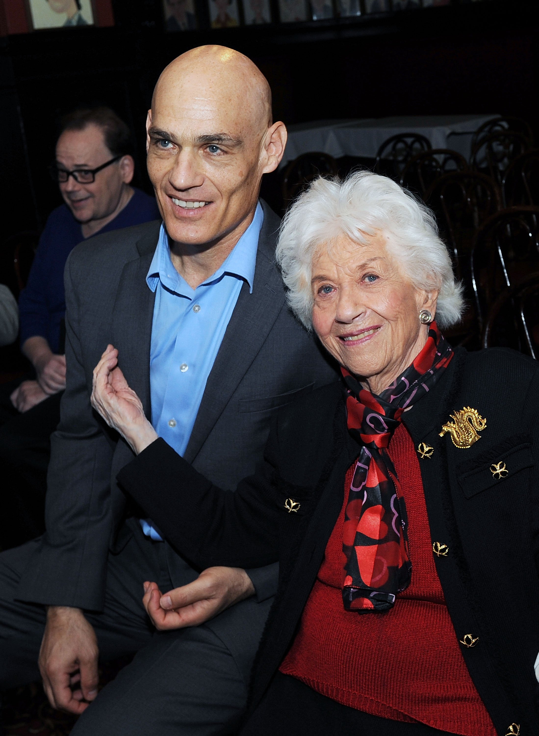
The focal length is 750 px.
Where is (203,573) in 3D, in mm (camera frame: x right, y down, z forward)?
(-133, 411, 1496)

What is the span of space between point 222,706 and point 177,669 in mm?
120

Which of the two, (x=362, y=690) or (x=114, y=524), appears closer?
(x=362, y=690)

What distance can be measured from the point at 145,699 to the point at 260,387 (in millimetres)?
635

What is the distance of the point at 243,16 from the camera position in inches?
339

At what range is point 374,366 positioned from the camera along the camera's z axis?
1.40 metres

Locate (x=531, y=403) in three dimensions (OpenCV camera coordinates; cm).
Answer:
(47, 6, 135)

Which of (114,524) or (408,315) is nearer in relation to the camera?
(408,315)

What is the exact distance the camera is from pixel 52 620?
64.6 inches

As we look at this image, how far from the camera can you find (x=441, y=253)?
144 cm

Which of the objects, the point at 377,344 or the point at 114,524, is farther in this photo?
the point at 114,524

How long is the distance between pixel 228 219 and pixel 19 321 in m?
1.73

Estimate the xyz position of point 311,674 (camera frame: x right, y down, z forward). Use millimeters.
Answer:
(78, 568, 1387)

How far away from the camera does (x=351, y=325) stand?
4.58 feet

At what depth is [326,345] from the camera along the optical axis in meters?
1.46

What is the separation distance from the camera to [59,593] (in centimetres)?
165

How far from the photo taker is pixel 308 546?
1424 mm

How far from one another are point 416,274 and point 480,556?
52cm

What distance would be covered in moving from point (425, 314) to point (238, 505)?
21.4 inches

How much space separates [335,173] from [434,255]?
388 centimetres

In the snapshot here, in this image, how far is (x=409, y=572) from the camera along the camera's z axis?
1327 millimetres
